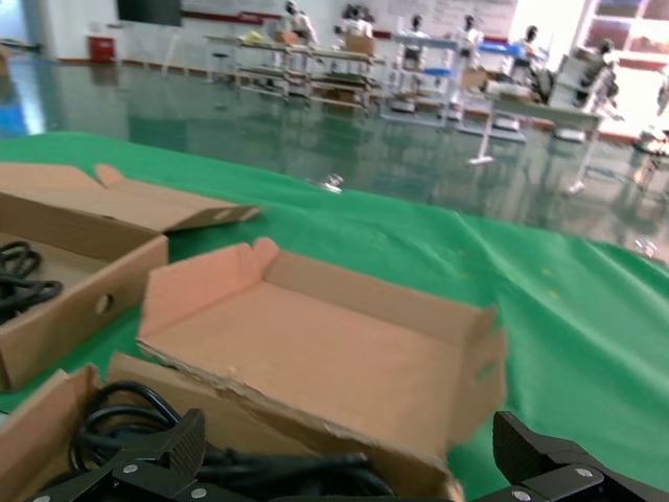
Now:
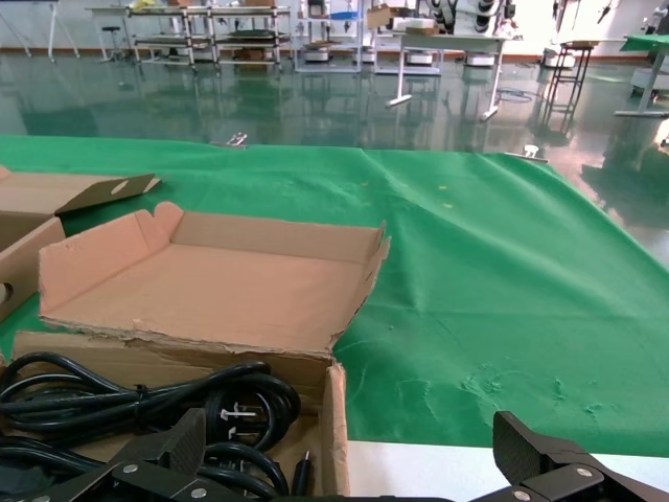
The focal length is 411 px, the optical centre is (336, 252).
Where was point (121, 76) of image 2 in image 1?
[219, 98]
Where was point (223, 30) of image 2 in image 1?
[319, 70]
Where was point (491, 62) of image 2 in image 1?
[581, 137]
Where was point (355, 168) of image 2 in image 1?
[451, 233]
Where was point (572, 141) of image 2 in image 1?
[661, 233]
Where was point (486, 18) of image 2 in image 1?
[586, 94]
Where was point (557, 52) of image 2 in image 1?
[657, 138]
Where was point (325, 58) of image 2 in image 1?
[411, 108]
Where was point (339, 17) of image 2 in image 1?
[431, 72]
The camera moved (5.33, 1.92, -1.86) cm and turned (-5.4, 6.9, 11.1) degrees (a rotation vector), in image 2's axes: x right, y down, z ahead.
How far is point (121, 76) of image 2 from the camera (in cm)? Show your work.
In image 1: (219, 98)
Lens distortion: small
Corrected for the turn = (219, 98) rotated by (5.4, -6.9, -11.1) degrees = (123, 77)
Shift in x = 123 - 121 = 2 px, too small to triangulate
Estimated depth ≈ 469.2 cm
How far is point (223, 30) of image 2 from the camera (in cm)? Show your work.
In image 1: (319, 70)
Lens distortion: small
Corrected for the turn = (319, 70) rotated by (5.4, -6.9, -11.1) degrees = (226, 30)
Shift in x = 226 - 223 = 3 px, too small to triangulate
Estimated depth ≈ 490.9 cm
